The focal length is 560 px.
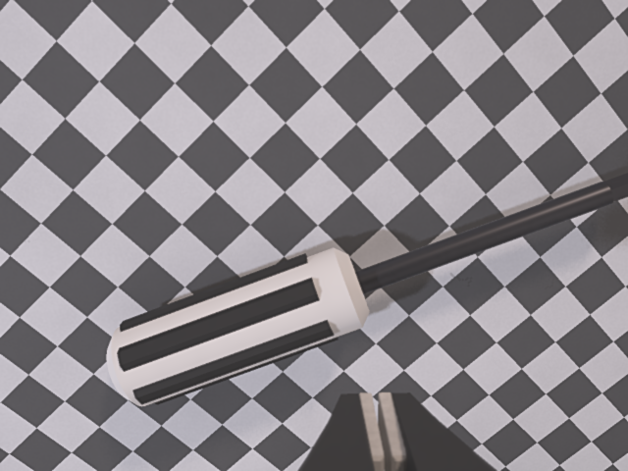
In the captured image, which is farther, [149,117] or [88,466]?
[88,466]

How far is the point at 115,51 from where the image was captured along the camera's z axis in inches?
5.20

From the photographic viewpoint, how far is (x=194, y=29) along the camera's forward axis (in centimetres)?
13.2

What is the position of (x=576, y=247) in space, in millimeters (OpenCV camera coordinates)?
(73, 3, 156)

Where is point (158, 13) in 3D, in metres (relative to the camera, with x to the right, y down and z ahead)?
(-0.036, -0.051, 0.130)

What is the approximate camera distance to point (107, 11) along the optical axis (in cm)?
12.9

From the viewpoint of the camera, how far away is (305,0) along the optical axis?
0.13 m

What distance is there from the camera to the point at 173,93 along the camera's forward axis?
0.446 feet

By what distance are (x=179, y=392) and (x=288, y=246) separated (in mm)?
46

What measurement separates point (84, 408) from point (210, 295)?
0.06m

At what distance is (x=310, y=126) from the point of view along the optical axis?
0.14 metres

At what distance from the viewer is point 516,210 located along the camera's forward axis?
0.15 meters

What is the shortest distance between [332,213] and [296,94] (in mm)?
32

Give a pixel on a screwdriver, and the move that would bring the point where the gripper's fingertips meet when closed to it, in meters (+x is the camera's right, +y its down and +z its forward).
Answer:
(296, 305), offset (-0.014, -0.012, 0.043)

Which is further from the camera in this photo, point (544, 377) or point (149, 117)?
point (544, 377)

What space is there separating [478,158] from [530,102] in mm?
19

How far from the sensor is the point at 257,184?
0.14 m
